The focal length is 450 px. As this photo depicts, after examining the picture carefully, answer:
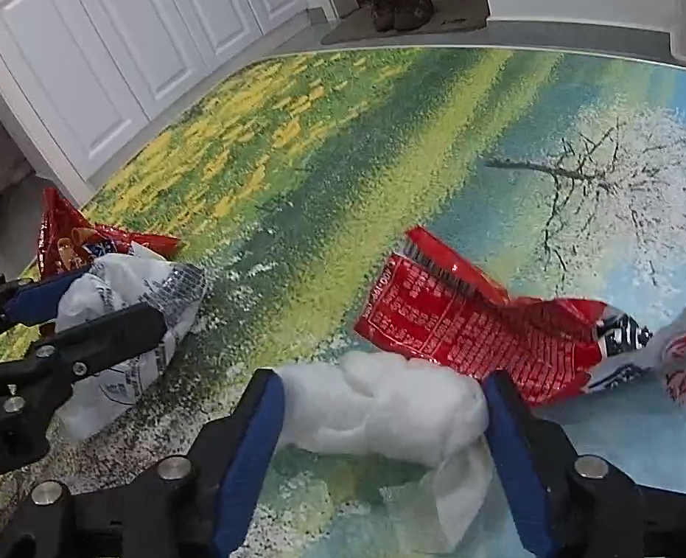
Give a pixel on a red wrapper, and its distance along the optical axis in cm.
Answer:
(463, 321), 13.3 cm

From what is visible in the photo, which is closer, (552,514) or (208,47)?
(552,514)

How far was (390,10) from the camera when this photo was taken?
64.98 inches

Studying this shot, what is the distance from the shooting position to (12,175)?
7.862ft

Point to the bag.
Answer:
[132, 298]

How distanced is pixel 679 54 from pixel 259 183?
106.2 cm

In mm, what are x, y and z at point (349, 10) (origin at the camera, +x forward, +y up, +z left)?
(2121, 1428, -10)

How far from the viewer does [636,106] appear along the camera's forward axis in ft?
0.631

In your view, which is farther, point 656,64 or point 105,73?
point 105,73

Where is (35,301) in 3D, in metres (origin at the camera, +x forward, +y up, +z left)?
(0.176, -0.011, 0.144)

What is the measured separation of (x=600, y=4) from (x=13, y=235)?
2.695 meters

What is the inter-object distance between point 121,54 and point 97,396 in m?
1.757

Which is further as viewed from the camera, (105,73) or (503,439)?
(105,73)

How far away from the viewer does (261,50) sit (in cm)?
198.6

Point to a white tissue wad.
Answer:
(382, 405)

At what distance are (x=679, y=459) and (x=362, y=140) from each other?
0.224 metres

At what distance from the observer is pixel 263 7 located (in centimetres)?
190.2

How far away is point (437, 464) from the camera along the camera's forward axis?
0.362 ft

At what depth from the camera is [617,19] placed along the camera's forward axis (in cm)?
99.1

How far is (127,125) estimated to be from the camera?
5.222 feet
